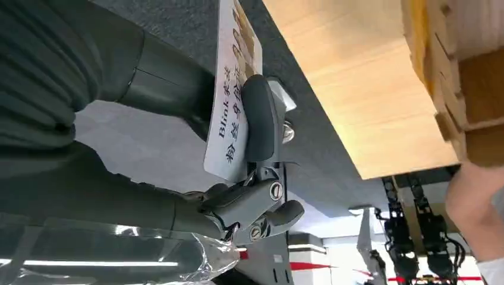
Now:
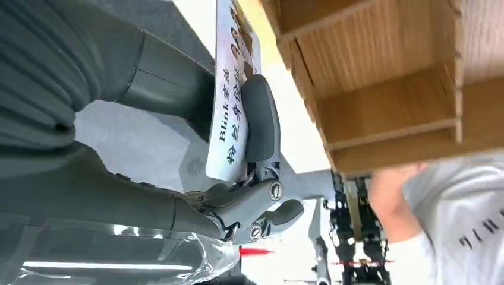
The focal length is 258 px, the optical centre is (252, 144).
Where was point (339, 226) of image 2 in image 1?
[395, 238]
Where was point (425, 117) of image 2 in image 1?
out of view
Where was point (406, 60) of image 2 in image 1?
out of view
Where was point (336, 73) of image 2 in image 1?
[465, 46]
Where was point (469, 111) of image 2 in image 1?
out of view
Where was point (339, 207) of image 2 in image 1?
[394, 217]
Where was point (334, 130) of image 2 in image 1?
[469, 120]
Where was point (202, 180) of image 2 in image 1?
hidden
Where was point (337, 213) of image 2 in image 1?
[392, 223]
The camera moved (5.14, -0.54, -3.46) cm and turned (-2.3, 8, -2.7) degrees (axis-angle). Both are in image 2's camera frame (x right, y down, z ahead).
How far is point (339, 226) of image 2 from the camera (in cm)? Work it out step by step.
Match in image 1: (395, 238)
Lens distortion: small
Corrected for the turn = (395, 238) rotated by (2.3, -8, 2.7) degrees = (346, 226)
Disparity in x = 346 - 339 = 7 px, too small to triangulate
Depth by eye ≈ 195.9 cm
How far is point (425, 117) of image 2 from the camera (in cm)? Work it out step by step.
Match in image 1: out of view, so can't triangulate
Depth by eye ≈ 19.5 cm
